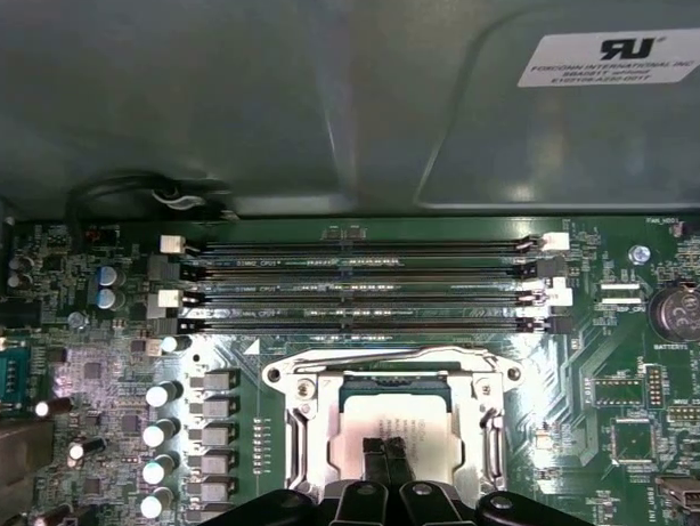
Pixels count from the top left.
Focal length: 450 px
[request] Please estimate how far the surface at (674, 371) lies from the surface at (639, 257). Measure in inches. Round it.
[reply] 2 in
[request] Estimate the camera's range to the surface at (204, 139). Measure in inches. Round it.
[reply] 5 in
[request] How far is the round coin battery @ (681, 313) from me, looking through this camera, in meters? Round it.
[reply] 0.17 m
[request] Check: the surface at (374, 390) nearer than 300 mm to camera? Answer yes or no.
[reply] Yes
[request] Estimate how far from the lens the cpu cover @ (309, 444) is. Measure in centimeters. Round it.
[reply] 17 cm
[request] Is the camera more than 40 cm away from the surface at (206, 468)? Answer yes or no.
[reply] No
